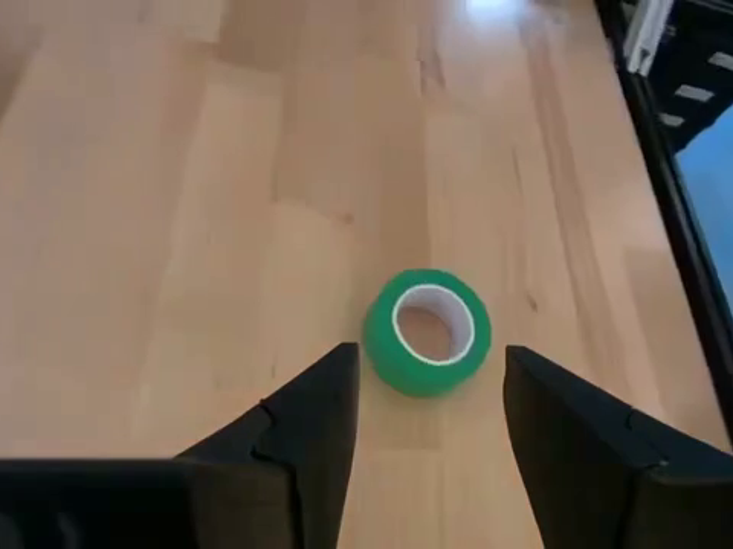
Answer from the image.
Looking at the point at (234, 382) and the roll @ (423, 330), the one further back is the roll @ (423, 330).
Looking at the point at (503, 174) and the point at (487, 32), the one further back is the point at (487, 32).
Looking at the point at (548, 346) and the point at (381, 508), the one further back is the point at (548, 346).
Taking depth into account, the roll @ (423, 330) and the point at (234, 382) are 101 mm apart.
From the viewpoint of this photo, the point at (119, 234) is 250 mm away.
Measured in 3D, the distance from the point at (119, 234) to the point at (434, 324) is 168 mm.
